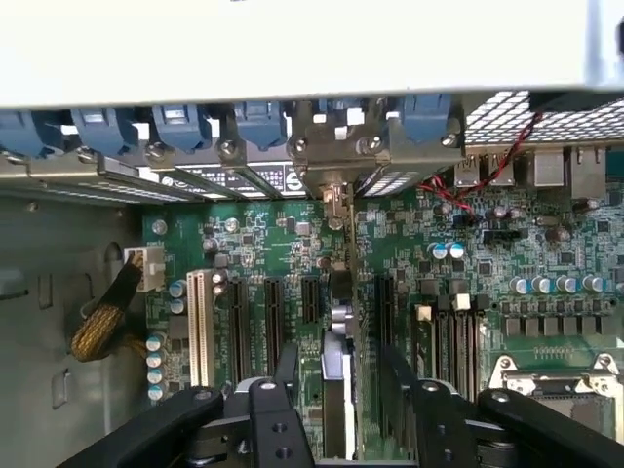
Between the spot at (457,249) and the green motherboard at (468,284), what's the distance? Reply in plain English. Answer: Going straight from the spot at (457,249) to the green motherboard at (468,284) covers 0.023 m.
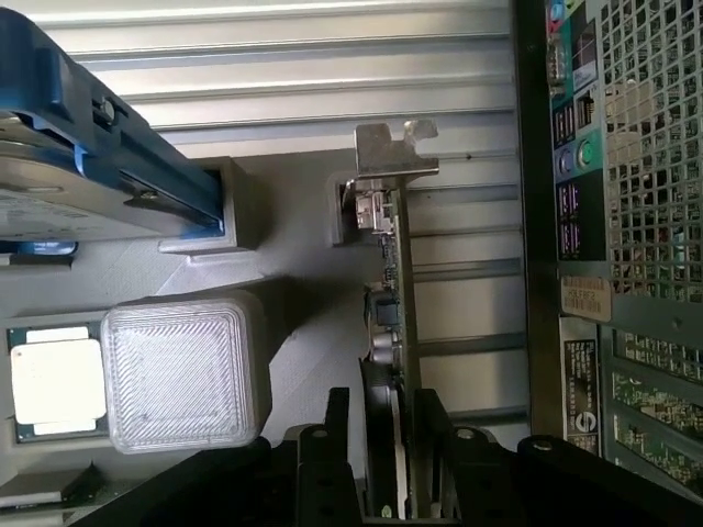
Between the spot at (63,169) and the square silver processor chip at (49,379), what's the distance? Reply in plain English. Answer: Going straight from the spot at (63,169) to the square silver processor chip at (49,379) covers 0.149 m.
